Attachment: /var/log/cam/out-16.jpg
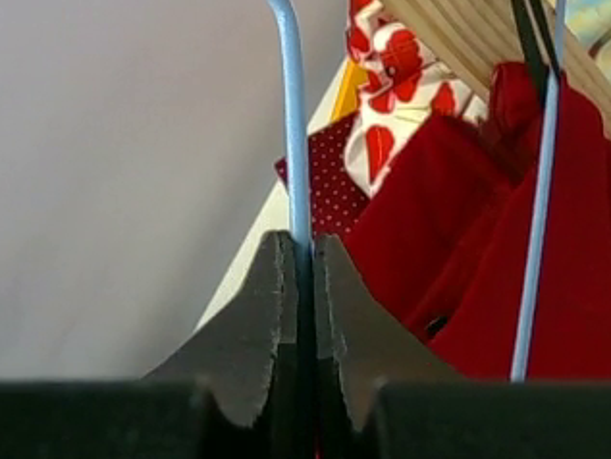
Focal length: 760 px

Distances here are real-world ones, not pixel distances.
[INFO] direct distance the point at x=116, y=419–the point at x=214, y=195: 88.8 cm.
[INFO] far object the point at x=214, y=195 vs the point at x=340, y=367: The point at x=214, y=195.
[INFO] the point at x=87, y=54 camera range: 75.0 cm.
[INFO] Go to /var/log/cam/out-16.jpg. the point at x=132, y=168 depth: 82.9 cm.
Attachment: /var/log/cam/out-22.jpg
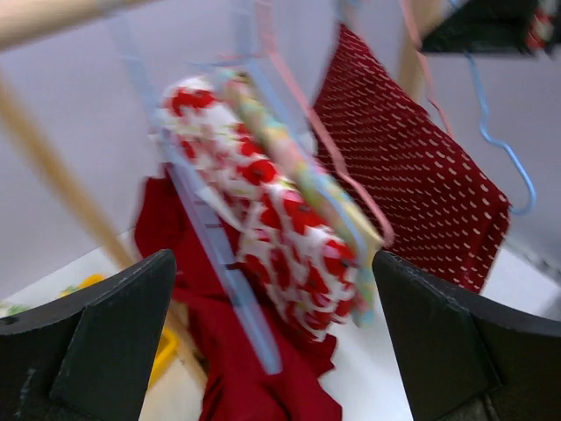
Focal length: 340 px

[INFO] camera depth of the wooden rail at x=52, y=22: 21.7 cm.
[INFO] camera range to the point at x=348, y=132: 43.7 cm.
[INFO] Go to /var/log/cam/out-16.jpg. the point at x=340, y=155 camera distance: 72.4 cm.
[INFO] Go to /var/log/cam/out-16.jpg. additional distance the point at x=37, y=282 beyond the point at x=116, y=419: 76.8 cm.
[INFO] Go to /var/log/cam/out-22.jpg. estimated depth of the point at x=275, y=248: 40.3 cm.
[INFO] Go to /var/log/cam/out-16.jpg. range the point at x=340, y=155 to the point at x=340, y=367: 64.5 cm.
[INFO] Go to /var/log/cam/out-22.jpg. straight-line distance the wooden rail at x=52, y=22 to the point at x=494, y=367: 28.7 cm.
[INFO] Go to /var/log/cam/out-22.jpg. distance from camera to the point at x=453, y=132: 77.0 cm.
